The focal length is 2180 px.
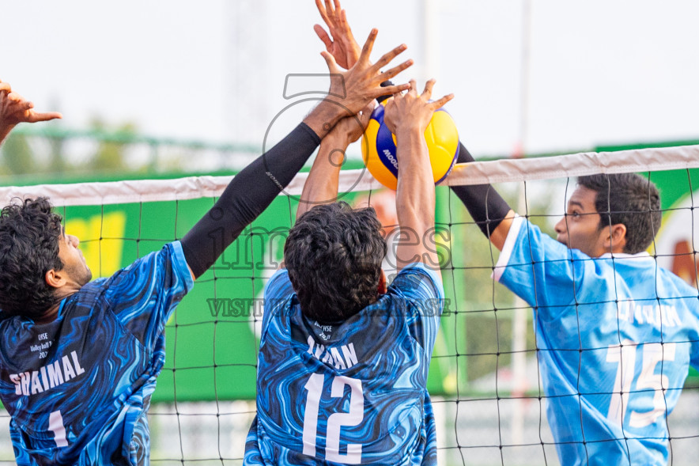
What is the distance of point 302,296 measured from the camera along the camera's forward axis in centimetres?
615

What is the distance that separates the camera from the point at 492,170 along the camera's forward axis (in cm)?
857

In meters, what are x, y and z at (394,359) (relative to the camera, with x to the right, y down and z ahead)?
(0.13, 0.36, 6.13)

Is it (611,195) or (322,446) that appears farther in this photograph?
(611,195)

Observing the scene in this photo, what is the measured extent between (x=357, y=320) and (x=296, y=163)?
84cm

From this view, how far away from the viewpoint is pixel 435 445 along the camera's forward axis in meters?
6.48

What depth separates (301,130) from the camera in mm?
7010

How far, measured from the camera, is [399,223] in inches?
255

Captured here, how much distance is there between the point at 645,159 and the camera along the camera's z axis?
28.3ft

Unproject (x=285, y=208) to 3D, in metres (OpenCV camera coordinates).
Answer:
(-0.37, -0.14, 12.75)

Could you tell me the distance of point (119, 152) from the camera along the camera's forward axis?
72.2ft

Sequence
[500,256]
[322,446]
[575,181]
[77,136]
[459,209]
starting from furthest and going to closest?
[77,136]
[459,209]
[575,181]
[500,256]
[322,446]

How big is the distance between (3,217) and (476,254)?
9601 mm

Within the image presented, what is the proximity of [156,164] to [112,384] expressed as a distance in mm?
13728

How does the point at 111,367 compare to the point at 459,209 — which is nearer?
the point at 111,367

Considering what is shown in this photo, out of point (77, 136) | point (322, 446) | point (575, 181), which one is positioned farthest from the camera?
point (77, 136)

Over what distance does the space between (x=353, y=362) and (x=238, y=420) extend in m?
12.4

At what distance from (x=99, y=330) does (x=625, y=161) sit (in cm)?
281

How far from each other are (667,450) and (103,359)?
261 cm

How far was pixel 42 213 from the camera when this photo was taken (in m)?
6.69

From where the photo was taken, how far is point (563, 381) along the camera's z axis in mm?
8253

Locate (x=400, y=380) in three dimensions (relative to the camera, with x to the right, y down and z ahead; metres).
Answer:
(0.14, 0.42, 6.12)

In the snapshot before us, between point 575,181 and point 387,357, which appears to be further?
point 575,181
